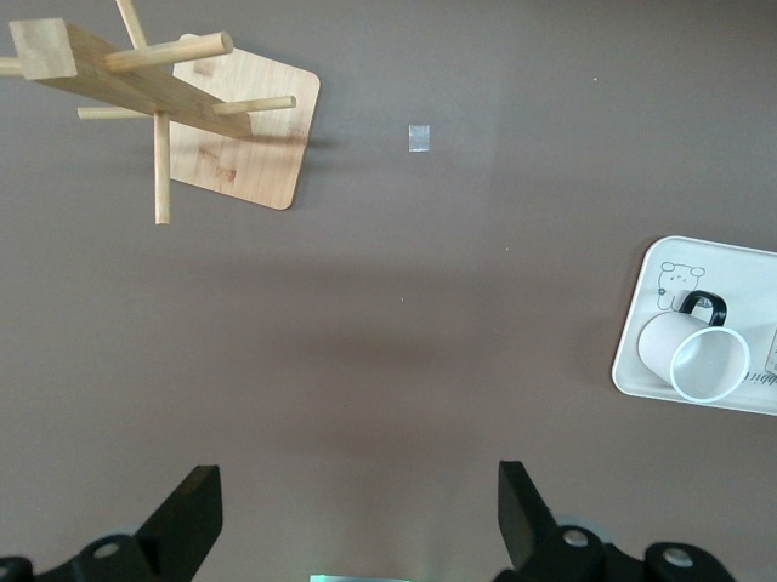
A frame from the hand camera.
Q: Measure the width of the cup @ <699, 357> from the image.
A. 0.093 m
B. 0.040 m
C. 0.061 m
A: A
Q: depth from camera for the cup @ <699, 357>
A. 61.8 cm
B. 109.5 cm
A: A
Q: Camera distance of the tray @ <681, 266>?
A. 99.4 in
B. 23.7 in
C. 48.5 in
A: B
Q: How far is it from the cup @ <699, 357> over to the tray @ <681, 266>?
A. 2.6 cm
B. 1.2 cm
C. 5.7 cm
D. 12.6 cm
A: D
